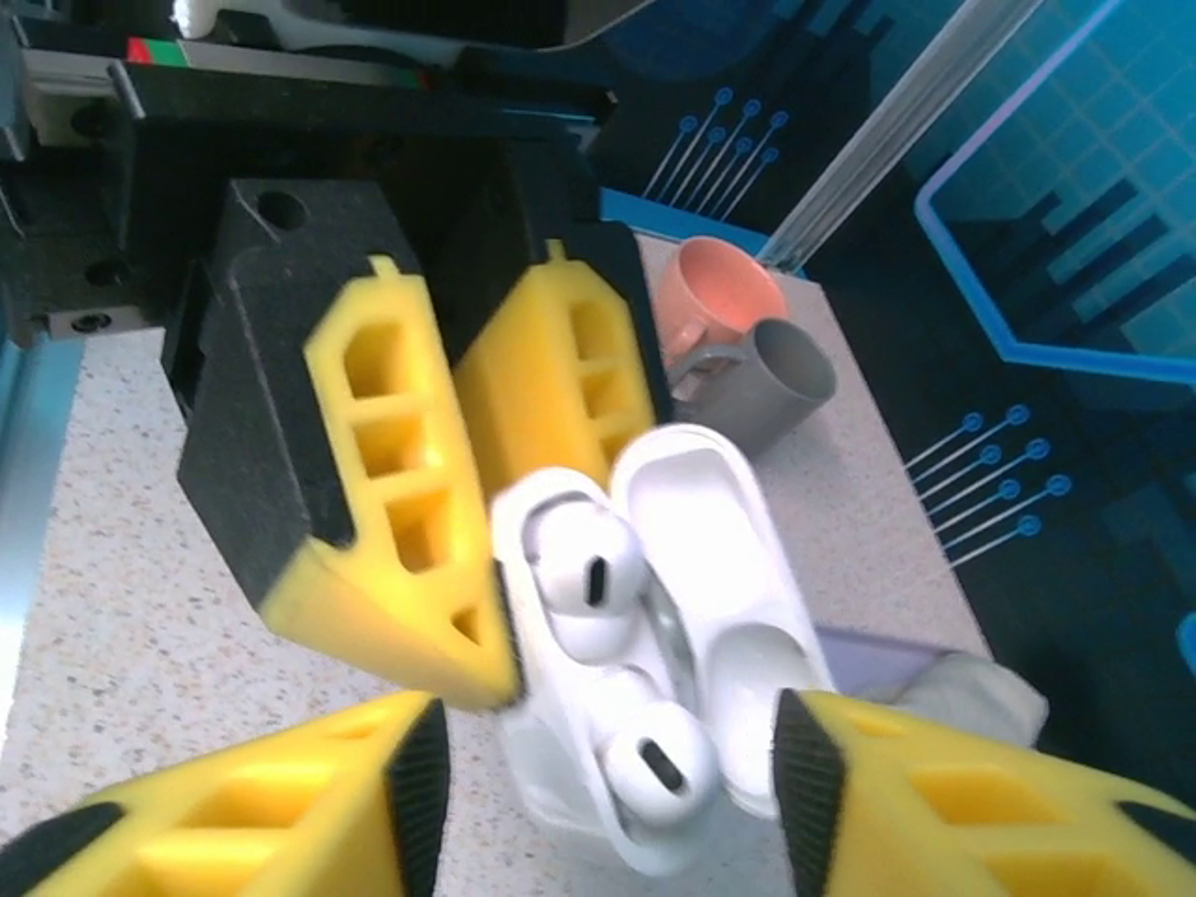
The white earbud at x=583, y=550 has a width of 1.5 centimetres.
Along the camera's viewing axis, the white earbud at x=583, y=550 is 9.7 centimetres out.
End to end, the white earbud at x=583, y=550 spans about 2.2 centimetres.
